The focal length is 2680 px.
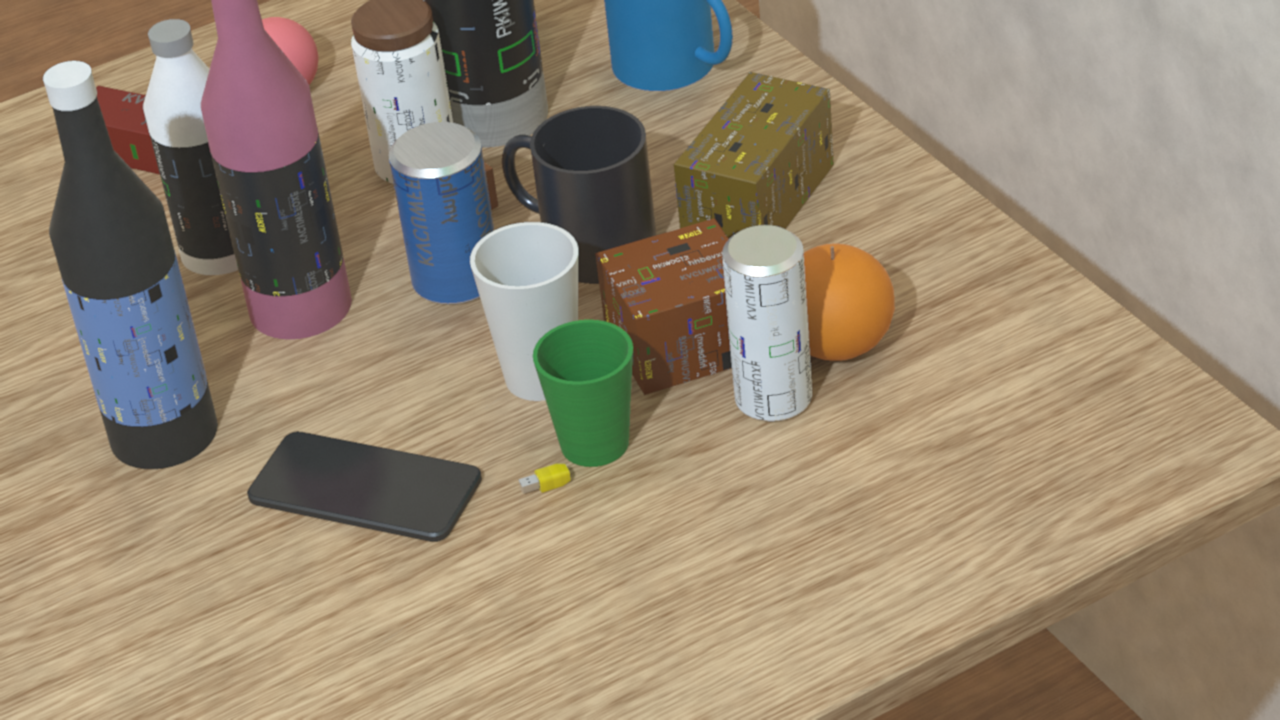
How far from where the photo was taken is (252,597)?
5.707ft

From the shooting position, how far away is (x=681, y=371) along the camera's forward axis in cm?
185.7

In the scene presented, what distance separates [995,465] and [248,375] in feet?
1.761

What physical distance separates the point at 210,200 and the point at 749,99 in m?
0.405

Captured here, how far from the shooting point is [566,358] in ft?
5.927

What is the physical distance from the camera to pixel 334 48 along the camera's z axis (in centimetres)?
223.3

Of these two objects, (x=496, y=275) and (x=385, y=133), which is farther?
(x=385, y=133)

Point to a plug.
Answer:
(546, 479)

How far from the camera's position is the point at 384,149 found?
2.049 m

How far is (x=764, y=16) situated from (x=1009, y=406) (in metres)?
0.884

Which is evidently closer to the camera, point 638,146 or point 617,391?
point 617,391

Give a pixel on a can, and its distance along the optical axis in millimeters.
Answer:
[768,322], 1765 millimeters

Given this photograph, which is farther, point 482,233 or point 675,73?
point 675,73

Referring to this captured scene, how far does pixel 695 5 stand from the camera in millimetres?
2107

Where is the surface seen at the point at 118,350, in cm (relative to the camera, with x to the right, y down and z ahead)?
(-34.5, -0.6, 177.6)

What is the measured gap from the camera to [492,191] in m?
2.030

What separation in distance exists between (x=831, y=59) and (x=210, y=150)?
2.704 ft

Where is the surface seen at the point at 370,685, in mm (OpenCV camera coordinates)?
(-168, 203, 1670)

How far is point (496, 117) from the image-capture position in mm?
2087
